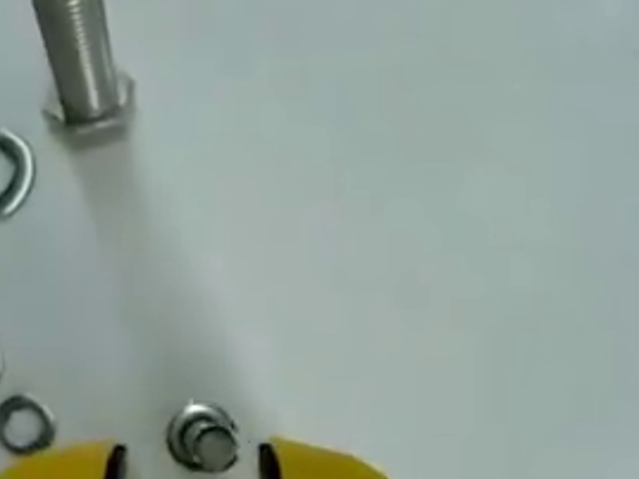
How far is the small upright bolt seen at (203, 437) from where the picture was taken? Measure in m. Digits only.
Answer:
0.136
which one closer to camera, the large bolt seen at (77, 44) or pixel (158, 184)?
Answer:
large bolt seen at (77, 44)
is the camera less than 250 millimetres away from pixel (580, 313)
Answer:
yep
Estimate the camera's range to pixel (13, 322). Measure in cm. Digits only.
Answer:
13.2
